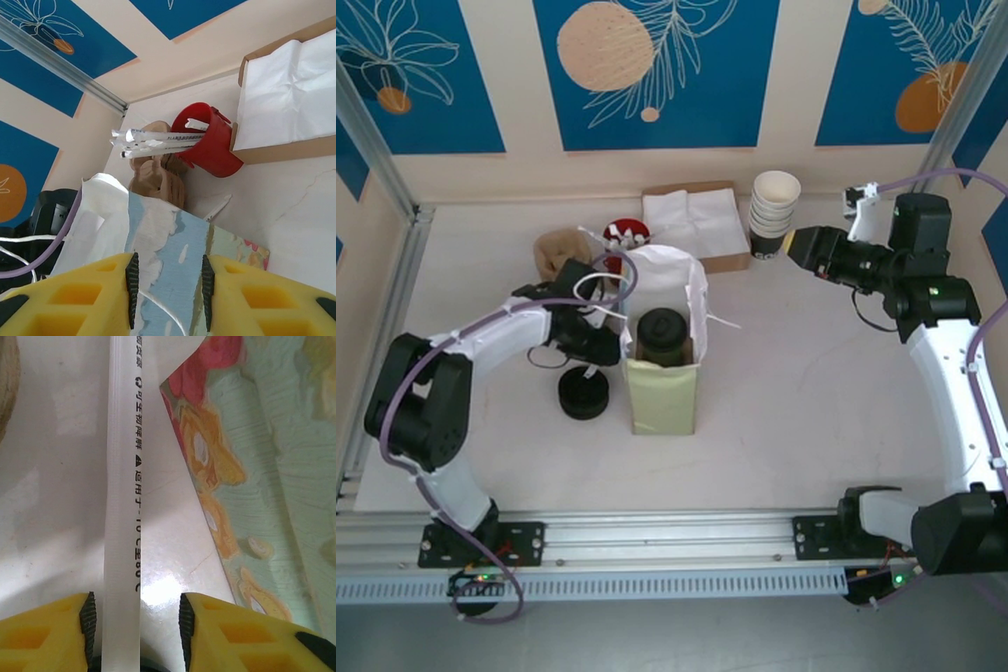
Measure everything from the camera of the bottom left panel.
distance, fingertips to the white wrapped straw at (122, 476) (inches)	1.8
